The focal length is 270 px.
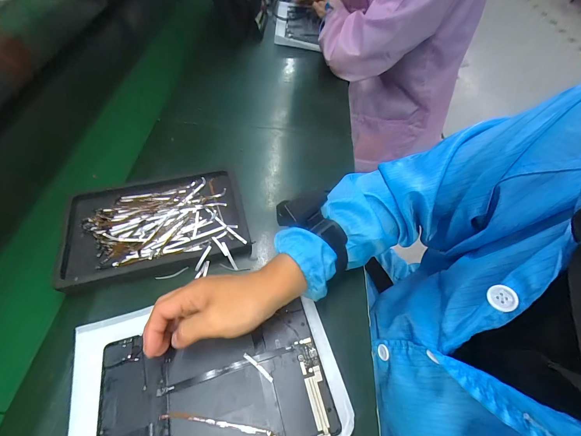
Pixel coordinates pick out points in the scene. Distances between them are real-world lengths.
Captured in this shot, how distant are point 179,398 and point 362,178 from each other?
342 millimetres

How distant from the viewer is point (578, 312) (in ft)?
0.539

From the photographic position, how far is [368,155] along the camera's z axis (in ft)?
3.143

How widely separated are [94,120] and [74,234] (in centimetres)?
105.0

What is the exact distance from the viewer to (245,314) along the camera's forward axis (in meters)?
0.263

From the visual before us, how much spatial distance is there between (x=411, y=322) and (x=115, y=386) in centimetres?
34.7

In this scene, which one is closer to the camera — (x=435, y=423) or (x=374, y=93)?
(x=435, y=423)

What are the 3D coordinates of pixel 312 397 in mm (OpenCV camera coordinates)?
(24, 196, 294)

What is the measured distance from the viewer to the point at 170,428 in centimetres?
27.4

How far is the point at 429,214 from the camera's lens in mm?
328

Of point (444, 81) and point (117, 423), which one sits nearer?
point (117, 423)

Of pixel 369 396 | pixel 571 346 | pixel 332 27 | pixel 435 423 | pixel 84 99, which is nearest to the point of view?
pixel 571 346

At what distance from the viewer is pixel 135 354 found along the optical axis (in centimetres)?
31.0

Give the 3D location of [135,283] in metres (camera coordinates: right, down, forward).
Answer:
(-0.208, 0.088, 0.363)

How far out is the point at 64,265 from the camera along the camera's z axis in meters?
0.346

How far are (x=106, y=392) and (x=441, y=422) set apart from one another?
0.349 m

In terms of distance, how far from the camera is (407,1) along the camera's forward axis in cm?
54.7

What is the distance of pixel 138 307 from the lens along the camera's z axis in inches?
13.51

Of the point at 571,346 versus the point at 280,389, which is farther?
the point at 280,389

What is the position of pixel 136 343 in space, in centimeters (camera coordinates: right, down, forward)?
(-18.1, 14.7, 31.7)

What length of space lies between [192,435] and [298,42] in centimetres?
82.7

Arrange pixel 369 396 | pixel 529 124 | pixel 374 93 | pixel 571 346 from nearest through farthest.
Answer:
pixel 571 346 → pixel 529 124 → pixel 369 396 → pixel 374 93

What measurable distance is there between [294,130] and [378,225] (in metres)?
0.308
